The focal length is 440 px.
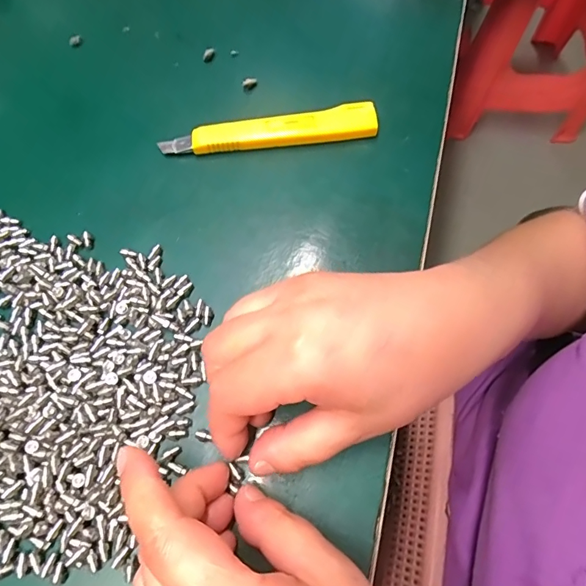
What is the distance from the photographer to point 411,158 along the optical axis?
0.887ft

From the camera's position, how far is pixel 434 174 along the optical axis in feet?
0.869

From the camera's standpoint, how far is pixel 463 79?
126.2cm

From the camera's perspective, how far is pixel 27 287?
0.246 m

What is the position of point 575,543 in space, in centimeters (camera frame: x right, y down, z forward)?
(12.2, 10.8, 19.0)

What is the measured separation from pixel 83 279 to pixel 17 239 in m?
0.052

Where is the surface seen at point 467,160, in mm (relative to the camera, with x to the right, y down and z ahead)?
(493, -376, 1246)

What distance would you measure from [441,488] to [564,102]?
3.621ft

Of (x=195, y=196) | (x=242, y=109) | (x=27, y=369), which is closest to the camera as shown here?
(x=27, y=369)

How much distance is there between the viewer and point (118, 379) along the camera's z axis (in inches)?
8.78

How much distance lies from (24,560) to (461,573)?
0.268 m

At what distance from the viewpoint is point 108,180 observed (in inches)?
10.79

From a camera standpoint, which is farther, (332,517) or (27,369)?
(27,369)

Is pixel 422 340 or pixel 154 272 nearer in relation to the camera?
pixel 422 340

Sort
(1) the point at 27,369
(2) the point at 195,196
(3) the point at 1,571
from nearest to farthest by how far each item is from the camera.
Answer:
(3) the point at 1,571 → (1) the point at 27,369 → (2) the point at 195,196

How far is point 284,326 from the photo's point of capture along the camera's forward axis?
0.174 meters

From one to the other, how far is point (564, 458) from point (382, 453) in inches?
3.39

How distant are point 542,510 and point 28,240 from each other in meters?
0.310

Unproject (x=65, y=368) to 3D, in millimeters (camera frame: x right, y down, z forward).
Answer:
(-118, 39, 227)

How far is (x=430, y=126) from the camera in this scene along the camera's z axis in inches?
10.93

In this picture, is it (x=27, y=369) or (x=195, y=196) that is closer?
(x=27, y=369)

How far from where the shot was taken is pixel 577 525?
0.630ft

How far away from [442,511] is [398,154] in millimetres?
267
